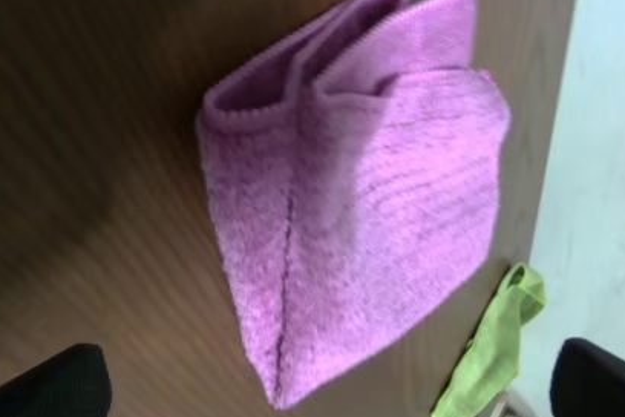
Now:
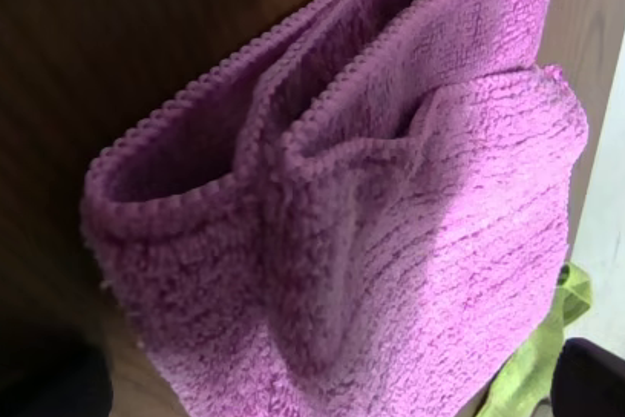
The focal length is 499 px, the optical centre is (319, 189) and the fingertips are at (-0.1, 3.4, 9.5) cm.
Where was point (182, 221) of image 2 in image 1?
[259, 124]
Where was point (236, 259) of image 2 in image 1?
[284, 153]
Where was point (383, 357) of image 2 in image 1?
[362, 252]
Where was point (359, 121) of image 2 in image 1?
[352, 84]
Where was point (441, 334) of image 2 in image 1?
[404, 258]
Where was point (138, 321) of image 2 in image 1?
[221, 192]
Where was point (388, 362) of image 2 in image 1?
[366, 257]
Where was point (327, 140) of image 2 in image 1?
[332, 89]
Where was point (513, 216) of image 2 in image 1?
[456, 176]
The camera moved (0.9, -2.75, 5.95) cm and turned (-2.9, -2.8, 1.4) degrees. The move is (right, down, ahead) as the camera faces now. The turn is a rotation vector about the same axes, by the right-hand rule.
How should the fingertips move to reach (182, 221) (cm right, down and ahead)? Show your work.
Match in image 1: (259, 124)
Lens distortion: small
Without the rotation = (259, 124) rotated by (2.9, 2.8, -1.4) degrees = (281, 100)
Disparity in y = 100 - 221 = -121 px
Pixels from centre = 100 - 189 = -89 px
Depth = (focal length · move down - pixels from centre · move ahead) / disparity = (499 · (-2.75) - (-89) · 5.95) / (-121) = (-1372.25 - (-529.55)) / (-121) = -842.7 / (-121) = 7.0 cm
Right of the camera = (x - centre x) · depth / focal length = (182 - 319) · 7.0 / 499 = -1.9 cm
Down from the camera = (y - centre y) · depth / focal length = (221 - 189) · 7.0 / 499 = 0.4 cm
From the fingertips = (right, down, depth) - fingertips = (-1.9, 0.4, 7.0) - (-0.1, 3.4, 9.5) = (-1.8, -3.0, -2.5) cm
Between the fingers? no
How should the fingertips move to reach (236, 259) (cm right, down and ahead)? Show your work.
Match in image 1: (284, 153)
Lens distortion: small
Without the rotation = (284, 153) rotated by (2.9, 2.8, -1.4) degrees = (307, 128)
Disparity in y = 128 - 259 = -131 px
Pixels from centre = 128 - 189 = -61 px
Depth = (focal length · move down - pixels from centre · move ahead) / disparity = (499 · (-2.75) - (-61) · 5.95) / (-131) = (-1372.25 - (-362.95)) / (-131) = -1009.3 / (-131) = 7.7 cm
Right of the camera = (x - centre x) · depth / focal length = (236 - 319) · 7.7 / 499 = -1.3 cm
Down from the camera = (y - centre y) · depth / focal length = (259 - 189) · 7.7 / 499 = 1.1 cm
From the fingertips = (right, down, depth) - fingertips = (-1.3, 1.1, 7.7) - (-0.1, 3.4, 9.5) = (-1.2, -2.3, -1.8) cm
Between the fingers? no
